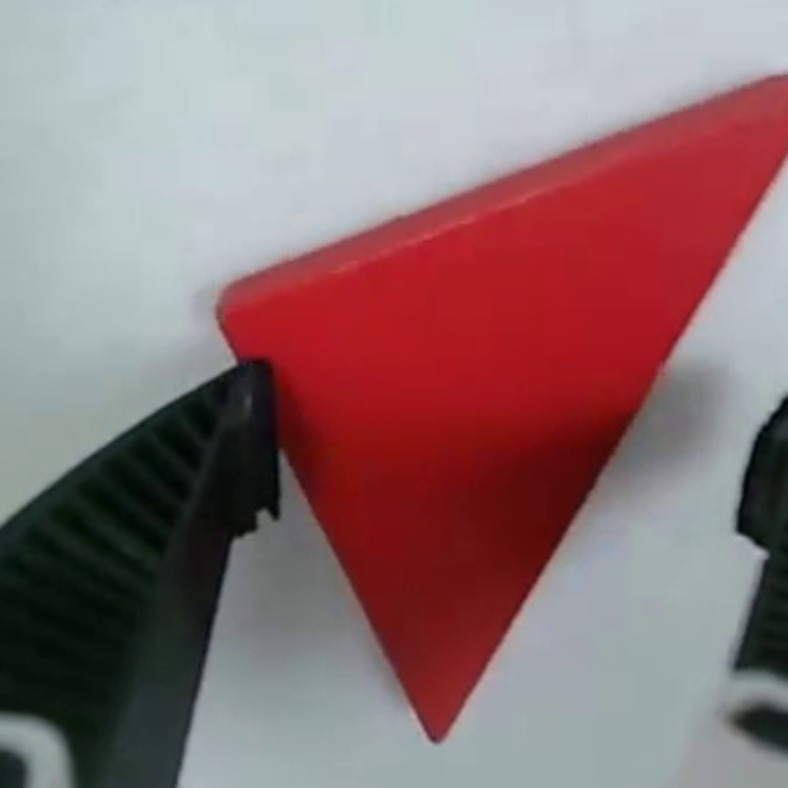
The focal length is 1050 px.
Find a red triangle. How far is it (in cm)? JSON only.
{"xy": [469, 353], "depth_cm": 13.2}
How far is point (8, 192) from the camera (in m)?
0.133
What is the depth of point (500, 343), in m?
0.131
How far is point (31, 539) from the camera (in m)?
0.097
